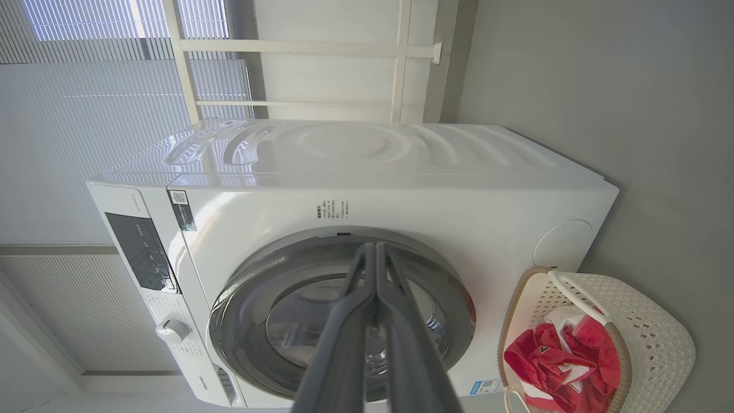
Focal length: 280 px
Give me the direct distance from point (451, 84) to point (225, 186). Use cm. It comes to 82.9 centimeters.
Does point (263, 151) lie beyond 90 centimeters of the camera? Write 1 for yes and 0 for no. 0
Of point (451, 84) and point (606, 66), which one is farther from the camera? I think point (451, 84).
